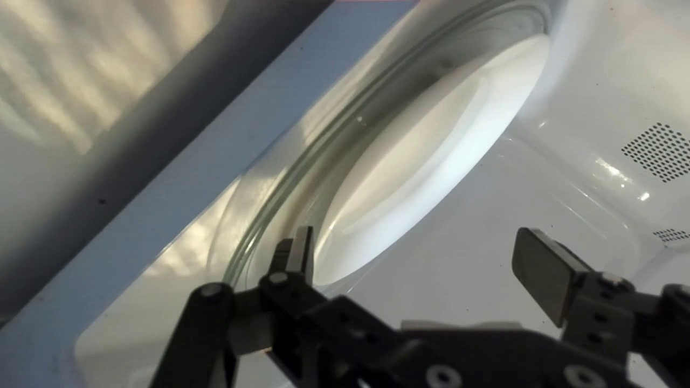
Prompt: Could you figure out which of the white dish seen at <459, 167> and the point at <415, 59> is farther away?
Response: the white dish seen at <459, 167>

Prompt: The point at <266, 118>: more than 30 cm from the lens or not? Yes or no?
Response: no

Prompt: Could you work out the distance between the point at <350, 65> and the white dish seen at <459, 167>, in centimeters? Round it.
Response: ~18 cm

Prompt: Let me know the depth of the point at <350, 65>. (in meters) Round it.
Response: ~0.14 m

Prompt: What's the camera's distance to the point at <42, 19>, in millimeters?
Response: ~99 mm

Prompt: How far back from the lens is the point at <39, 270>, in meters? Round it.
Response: ~0.16 m

